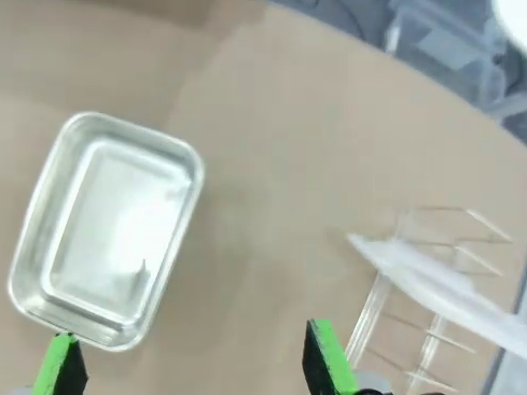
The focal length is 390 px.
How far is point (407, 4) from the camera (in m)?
1.340
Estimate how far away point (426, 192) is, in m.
0.380
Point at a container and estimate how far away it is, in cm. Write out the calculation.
Position in the image: (114, 196)
Edge pixels: (30, 203), (175, 256)
Size in the image = √((175 - 30)² + (256 - 203)²) = 154 px
Actual size ≈ 14.8 cm
Depth = focal length × actual size / size in the image = 390 × 14.8 / 154 = 37.5 cm
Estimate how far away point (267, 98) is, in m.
0.382
